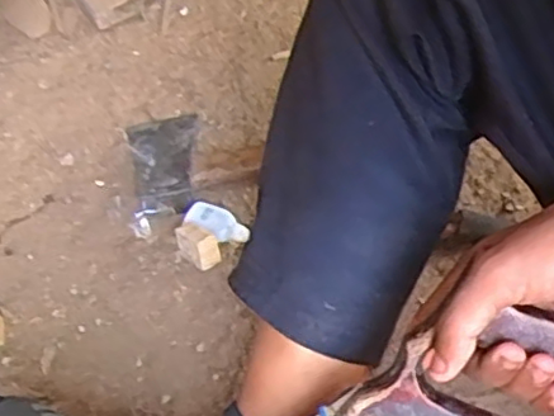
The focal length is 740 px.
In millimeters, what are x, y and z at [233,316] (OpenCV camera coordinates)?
(-38, 95, 645)

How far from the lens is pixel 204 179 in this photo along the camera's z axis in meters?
0.72

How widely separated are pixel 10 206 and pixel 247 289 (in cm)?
36.2

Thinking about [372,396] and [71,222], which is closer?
[372,396]

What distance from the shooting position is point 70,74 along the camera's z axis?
0.80 meters

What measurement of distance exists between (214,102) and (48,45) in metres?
0.20

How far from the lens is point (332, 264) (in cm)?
42.0

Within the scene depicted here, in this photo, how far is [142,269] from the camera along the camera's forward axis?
0.69m

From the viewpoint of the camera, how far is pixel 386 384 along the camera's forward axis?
1.166 feet

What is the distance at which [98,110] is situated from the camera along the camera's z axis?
2.568ft

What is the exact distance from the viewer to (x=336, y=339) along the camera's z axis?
42.2cm

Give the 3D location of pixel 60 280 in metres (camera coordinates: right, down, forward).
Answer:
(-0.202, 0.068, 0.693)

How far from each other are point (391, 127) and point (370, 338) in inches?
4.86

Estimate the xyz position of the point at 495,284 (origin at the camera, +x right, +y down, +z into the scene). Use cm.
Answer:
(9.5, 3.3, 31.6)

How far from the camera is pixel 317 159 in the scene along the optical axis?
0.43 metres

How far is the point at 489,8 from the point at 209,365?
14.81 inches

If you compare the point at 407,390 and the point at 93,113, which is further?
the point at 93,113

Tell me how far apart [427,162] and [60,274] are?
1.331 ft

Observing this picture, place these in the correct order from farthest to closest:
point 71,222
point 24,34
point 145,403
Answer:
point 24,34
point 71,222
point 145,403

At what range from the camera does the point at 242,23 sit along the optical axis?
0.84 meters

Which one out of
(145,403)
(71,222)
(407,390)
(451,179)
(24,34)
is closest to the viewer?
(407,390)

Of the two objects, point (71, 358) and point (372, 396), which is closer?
point (372, 396)

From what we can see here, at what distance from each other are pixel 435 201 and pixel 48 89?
0.51 m
